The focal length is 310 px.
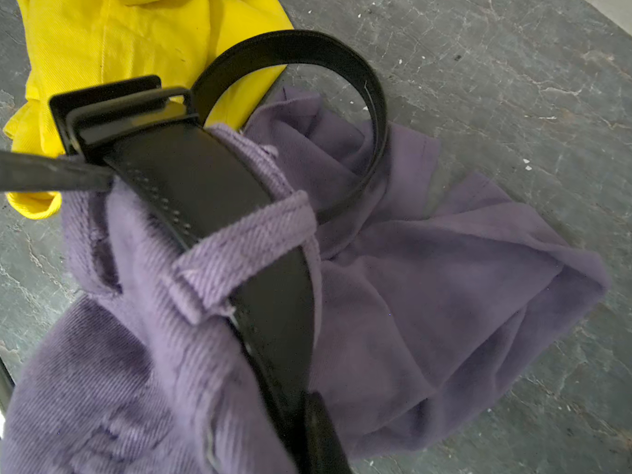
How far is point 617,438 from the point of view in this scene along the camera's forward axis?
28.8cm

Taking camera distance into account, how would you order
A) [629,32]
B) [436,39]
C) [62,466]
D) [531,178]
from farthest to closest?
[629,32] → [436,39] → [531,178] → [62,466]

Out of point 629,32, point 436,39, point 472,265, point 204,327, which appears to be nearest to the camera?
point 204,327

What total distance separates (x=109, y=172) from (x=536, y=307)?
12.15 inches

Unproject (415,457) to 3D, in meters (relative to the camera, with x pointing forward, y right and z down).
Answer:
(0.267, 0.078, 0.167)

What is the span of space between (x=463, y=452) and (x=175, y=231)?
30.0cm

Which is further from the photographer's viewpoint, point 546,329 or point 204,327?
point 546,329

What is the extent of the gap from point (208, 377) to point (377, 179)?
0.261 metres

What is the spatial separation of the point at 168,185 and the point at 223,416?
0.177 ft

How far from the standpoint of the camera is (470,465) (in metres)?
0.271

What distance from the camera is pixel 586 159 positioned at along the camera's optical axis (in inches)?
13.52

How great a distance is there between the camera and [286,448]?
0.075m

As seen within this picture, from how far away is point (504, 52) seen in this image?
14.37 inches

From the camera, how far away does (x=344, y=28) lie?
0.354 m

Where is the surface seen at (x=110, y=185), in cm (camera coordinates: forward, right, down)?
(8.4, -5.9, -1.4)

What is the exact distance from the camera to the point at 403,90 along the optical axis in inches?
13.50

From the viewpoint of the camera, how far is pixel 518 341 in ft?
0.889

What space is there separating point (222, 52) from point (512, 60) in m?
0.317

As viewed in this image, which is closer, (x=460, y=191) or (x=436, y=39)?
(x=460, y=191)

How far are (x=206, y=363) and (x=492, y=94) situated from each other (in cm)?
39.3

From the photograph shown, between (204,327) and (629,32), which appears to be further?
(629,32)

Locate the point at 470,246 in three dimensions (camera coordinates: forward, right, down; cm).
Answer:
(27.4, 12.7, 0.7)

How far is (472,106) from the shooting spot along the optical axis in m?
0.346
